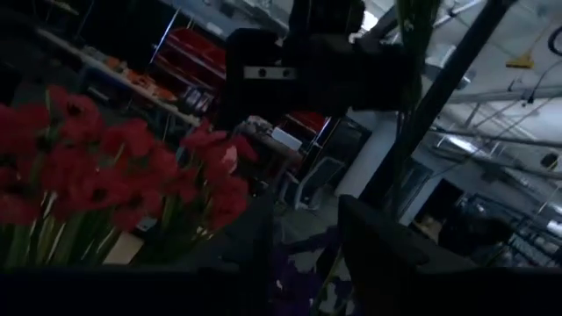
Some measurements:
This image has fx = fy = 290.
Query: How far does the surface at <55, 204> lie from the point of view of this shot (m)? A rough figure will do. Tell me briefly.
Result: Measured from the camera, the surface at <55, 204> is 0.18m away.
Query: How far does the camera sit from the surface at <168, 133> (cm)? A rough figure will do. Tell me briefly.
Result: The range from the camera to the surface at <168, 133> is 336cm.
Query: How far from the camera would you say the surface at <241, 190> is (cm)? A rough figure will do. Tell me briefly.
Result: The camera sees the surface at <241, 190> at a depth of 31cm.
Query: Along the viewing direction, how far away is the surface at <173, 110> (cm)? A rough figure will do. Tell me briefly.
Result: The surface at <173, 110> sits 269cm from the camera.
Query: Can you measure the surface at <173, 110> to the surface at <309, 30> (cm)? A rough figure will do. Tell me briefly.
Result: The segment joining the surface at <173, 110> and the surface at <309, 30> has a length of 268cm.
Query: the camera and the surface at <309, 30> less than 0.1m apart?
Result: No
